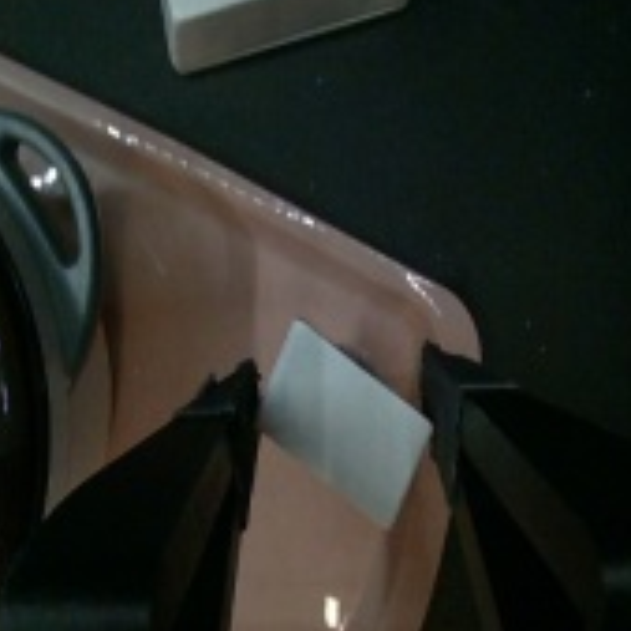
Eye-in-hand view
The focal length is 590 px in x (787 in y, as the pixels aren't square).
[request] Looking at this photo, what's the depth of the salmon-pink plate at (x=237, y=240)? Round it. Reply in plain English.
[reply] I'd estimate 17 cm.
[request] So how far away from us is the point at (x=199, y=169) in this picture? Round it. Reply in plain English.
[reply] Around 16 cm.
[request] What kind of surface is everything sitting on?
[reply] It's a plain, very dark surface, close to black.
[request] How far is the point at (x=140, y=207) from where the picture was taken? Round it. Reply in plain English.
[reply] Its depth is about 17 cm.
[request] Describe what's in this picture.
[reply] A dark two-fingered gripper is around a white rectangular block over a shiny pinkish tray, with a grey-handled round object at the left and another pale block at the top.
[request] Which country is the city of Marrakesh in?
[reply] Morocco
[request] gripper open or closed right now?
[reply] Open, with its fingers apart
